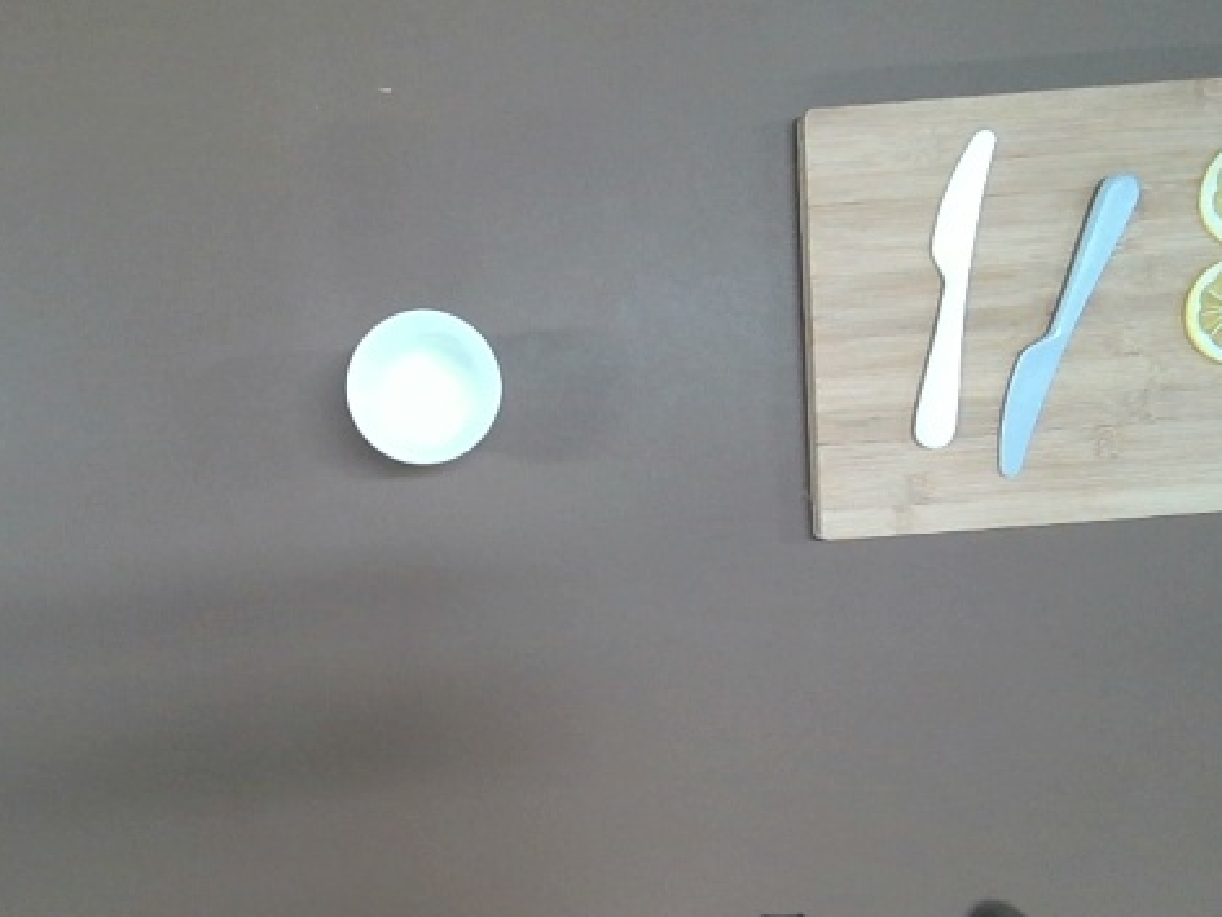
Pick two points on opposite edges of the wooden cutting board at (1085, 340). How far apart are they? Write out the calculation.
Physical size ≈ 23.7 cm
Opposite edges: (1067, 91), (1098, 518)
Size in pixels = √((1098 - 1067)² + (518 - 91)²) = 428 px
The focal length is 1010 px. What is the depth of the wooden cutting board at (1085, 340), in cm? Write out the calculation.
Distance = focal length · physical size / size in pixels = 1010 · 23.7 / 428 = 55.9 cm
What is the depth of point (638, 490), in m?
0.586
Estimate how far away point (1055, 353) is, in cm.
56.1
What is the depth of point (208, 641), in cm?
59.7
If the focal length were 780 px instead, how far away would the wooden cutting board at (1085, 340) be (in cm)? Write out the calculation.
Distance = focal length · physical size / size in pixels = 780 · 23.7 / 428 = 43.2 cm
